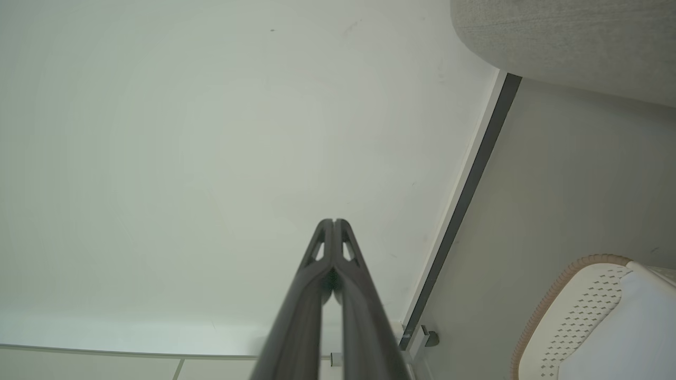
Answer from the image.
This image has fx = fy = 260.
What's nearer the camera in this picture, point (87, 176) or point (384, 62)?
Point (384, 62).
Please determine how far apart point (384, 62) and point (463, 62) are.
18.7cm.
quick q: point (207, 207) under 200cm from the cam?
Yes.
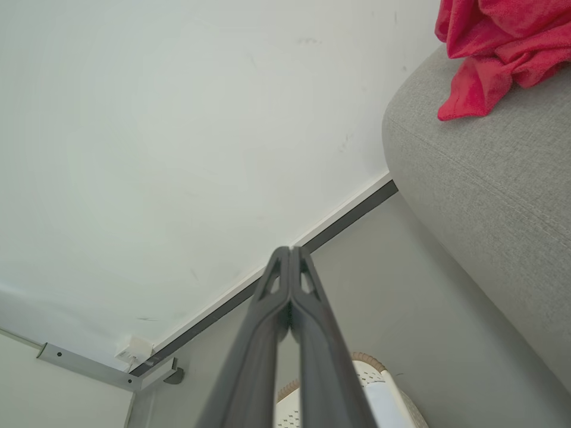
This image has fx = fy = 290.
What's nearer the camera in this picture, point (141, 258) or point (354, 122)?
Point (354, 122).
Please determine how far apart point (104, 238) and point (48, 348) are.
34.9cm.
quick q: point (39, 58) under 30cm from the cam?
No.
